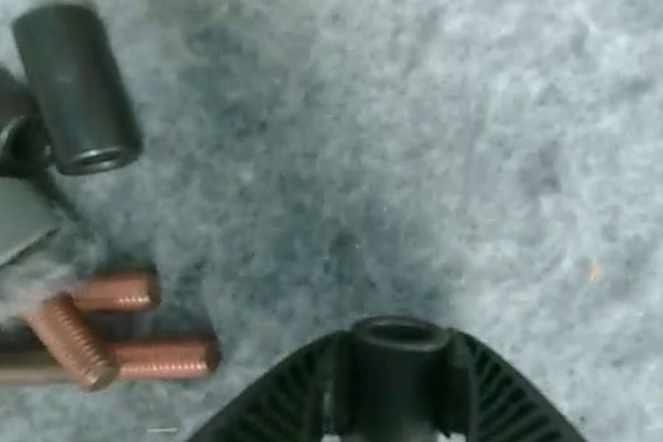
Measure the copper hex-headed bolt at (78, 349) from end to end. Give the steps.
Actual size: about 2.3 cm
Endpoints: (43, 302), (106, 386)
Size in the image = sqrt((106 - 43)^2 + (386 - 302)^2) = 105 px
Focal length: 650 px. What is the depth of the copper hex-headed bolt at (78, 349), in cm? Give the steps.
Distance = focal length * actual size / size in the image = 650 * 2.3 / 105 = 14.2 cm
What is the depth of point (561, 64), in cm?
12.9
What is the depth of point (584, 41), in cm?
12.8
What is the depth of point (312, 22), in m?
0.140
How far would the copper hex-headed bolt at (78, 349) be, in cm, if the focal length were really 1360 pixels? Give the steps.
Distance = focal length * actual size / size in the image = 1360 * 2.3 / 105 = 29.8 cm
